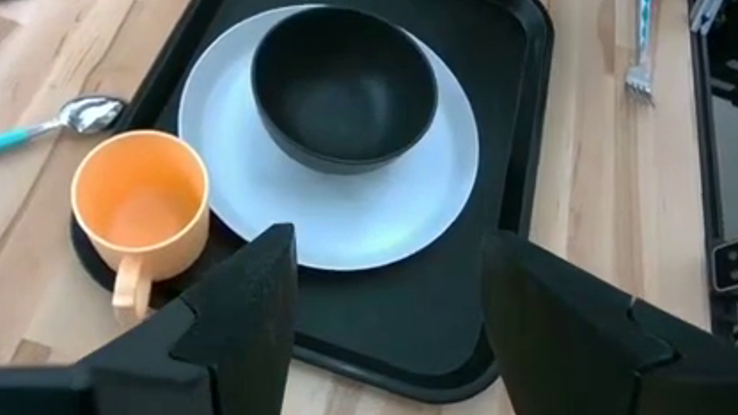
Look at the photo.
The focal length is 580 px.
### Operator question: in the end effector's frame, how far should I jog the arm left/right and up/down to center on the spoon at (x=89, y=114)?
21.8 cm to the left / 8.0 cm down

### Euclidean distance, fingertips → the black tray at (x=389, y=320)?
Roughly 36.8 cm

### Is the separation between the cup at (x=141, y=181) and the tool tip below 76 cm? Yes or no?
Yes

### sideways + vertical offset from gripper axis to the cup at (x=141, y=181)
16.0 cm to the left / 11.7 cm down

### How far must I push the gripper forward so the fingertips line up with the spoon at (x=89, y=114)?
Roughly 36.4 cm

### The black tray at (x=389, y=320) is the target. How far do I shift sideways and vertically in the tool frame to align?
3.1 cm to the right / 22.8 cm down

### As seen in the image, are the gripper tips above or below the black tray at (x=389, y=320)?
Above

